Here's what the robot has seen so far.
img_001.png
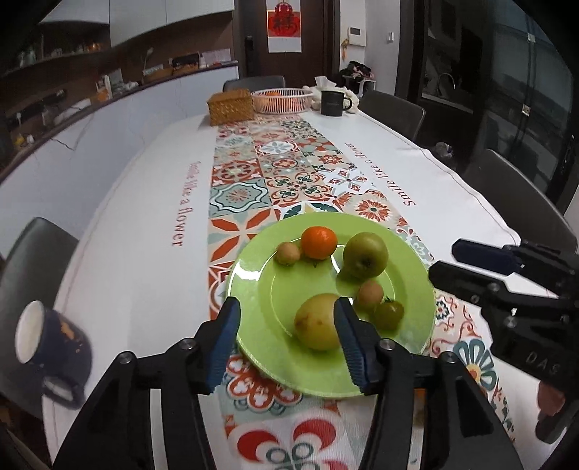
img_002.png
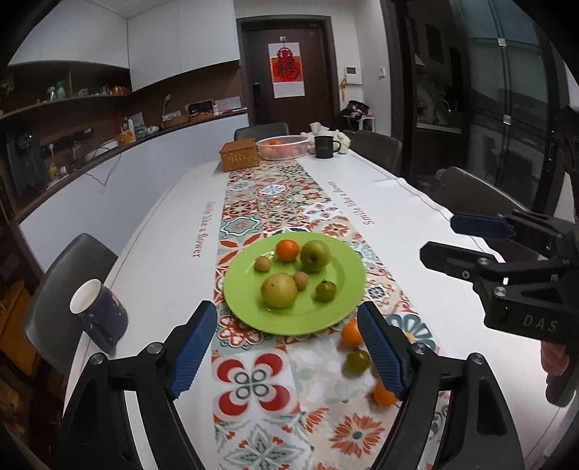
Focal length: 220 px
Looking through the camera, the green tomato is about 29.9cm away.
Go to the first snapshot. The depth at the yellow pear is 16.0cm.
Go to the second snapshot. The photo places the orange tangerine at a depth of 36.7cm.
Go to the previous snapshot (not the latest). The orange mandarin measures 4.0cm across.
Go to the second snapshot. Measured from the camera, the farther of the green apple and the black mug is the black mug.
